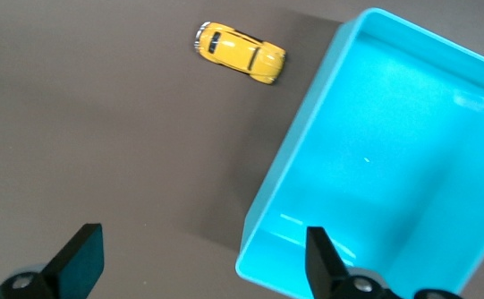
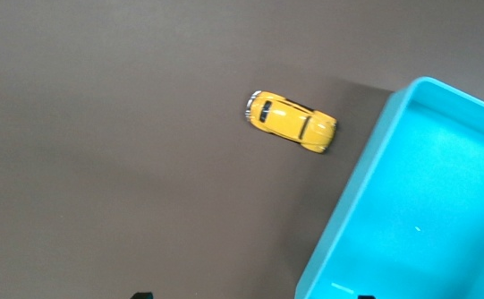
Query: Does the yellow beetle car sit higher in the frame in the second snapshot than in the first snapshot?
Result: no
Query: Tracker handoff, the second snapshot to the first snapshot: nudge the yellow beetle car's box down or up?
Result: up
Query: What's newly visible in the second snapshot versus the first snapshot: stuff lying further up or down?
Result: up
